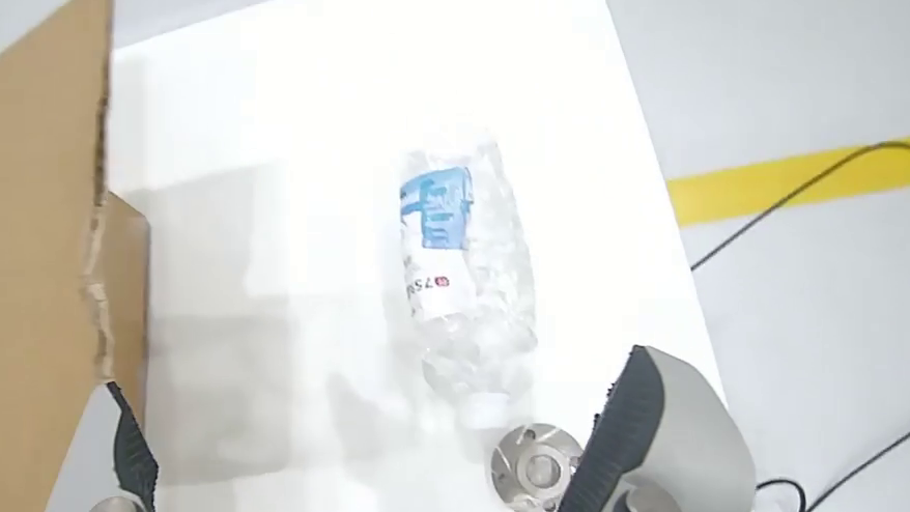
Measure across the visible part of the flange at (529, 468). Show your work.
Actual size: about 5.6 cm
Endpoints: (511, 509), (551, 424)
Size in the image = sqrt((551 - 511)^2 + (509 - 424)^2) = 94 px
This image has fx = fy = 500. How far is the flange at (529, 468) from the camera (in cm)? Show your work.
Depth = focal length * actual size / size in the image = 500 * 5.6 / 94 = 29.8 cm
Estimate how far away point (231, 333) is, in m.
0.35
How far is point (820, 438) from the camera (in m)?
0.79
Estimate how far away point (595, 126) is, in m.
0.34
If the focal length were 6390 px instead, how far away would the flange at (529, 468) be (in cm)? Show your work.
Depth = focal length * actual size / size in the image = 6390 * 5.6 / 94 = 380.7 cm
